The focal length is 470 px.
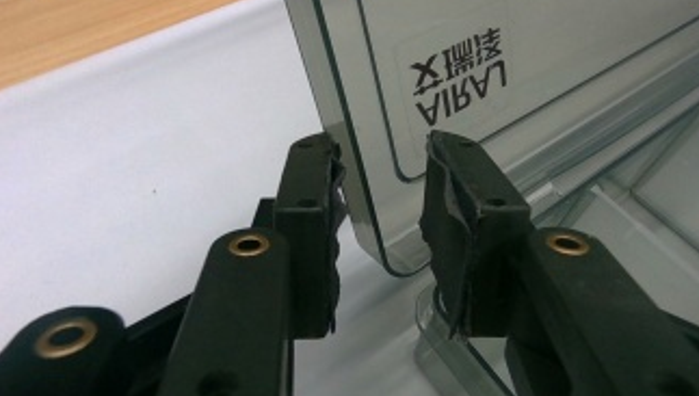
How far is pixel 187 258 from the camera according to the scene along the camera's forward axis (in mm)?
140

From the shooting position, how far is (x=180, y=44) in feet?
0.634

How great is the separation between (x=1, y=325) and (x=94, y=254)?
1.13 inches

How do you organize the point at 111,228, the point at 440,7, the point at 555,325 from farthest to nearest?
the point at 111,228 > the point at 440,7 > the point at 555,325

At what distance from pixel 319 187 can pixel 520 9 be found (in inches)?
2.41

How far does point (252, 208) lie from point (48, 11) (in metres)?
0.174

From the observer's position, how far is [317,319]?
0.083 meters

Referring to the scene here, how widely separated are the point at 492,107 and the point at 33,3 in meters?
0.246

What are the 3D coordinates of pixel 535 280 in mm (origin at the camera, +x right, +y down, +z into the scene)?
(27, 12, 69)

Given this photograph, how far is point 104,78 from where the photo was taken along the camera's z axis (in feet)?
0.594

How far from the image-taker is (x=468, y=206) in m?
0.080

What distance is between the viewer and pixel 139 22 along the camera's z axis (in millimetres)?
230

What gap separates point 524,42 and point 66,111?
15.8 centimetres

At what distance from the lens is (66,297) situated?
0.132m

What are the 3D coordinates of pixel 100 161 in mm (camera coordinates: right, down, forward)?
(-85, -13, 159)

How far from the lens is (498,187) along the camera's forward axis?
8.2cm

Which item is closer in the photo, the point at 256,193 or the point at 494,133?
the point at 494,133

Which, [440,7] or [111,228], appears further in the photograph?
[111,228]

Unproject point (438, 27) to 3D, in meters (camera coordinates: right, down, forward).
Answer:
(0.018, -0.034, 0.093)

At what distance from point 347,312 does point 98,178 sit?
9.4 centimetres

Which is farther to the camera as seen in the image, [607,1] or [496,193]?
[607,1]

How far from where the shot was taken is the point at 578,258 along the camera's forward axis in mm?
69

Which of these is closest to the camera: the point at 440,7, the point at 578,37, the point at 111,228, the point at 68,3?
the point at 440,7
